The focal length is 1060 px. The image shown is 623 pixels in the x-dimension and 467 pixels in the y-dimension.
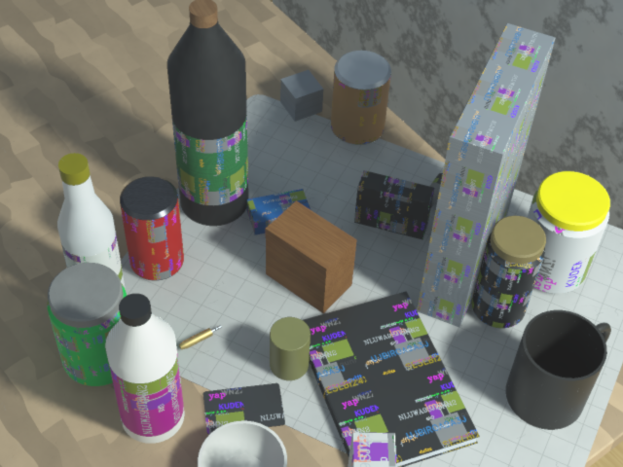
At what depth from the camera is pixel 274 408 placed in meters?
1.176

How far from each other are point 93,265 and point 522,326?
503mm

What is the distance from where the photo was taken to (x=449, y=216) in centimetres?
111.9

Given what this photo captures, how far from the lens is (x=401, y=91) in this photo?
2042mm

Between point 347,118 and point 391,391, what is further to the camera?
point 347,118

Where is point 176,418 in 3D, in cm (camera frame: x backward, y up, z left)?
(-113.7, -19.9, 14.4)

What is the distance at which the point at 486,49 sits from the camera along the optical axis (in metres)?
1.767

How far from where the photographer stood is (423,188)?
1.296 m

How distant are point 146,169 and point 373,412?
0.464 metres

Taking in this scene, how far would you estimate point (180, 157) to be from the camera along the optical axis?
1.265 metres

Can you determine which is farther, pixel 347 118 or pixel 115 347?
pixel 347 118

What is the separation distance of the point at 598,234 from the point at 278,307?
14.96 inches

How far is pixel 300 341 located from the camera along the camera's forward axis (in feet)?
3.799

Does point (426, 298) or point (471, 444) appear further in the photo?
point (426, 298)

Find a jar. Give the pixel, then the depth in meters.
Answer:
(568,228), 1.194 meters

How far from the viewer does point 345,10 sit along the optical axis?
6.805ft

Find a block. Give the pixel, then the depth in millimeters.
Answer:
(301,95), 1431 millimeters

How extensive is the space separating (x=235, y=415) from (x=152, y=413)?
108mm

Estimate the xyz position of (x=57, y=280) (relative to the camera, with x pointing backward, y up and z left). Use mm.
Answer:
(-1118, -50, 267)
